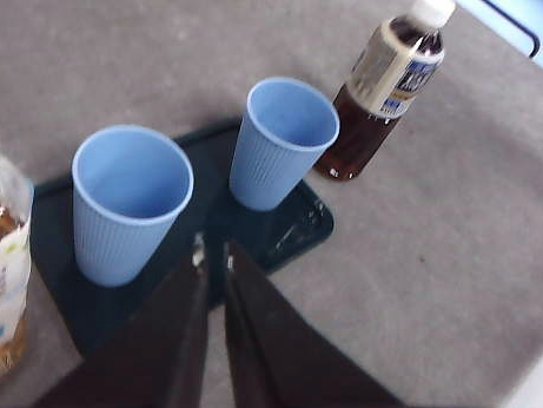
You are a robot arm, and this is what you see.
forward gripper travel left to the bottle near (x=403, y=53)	35 centimeters
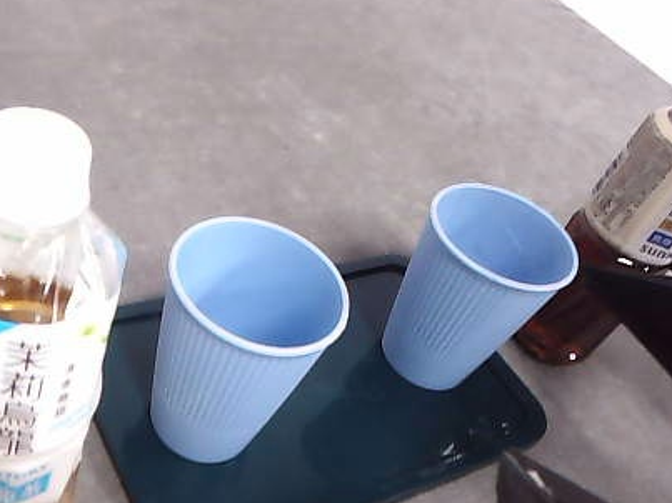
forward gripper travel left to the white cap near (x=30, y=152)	9 centimeters
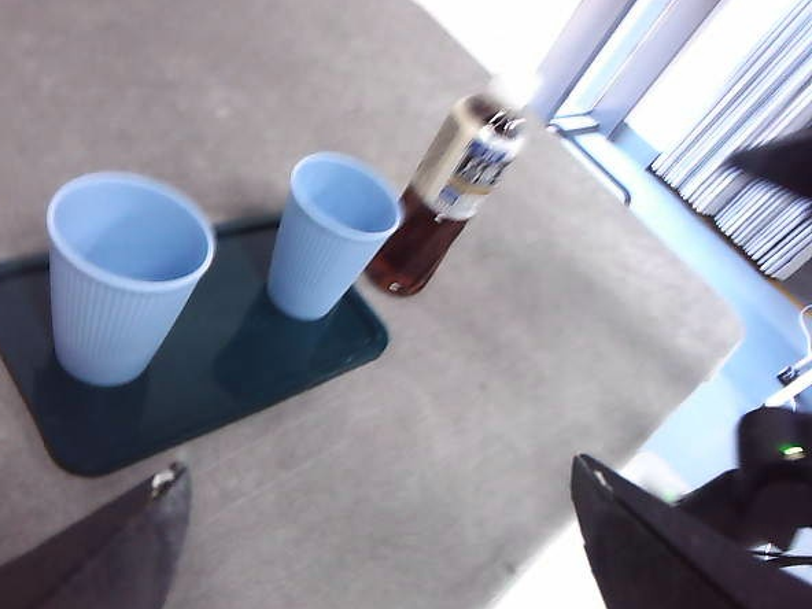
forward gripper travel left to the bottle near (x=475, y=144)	38 centimeters
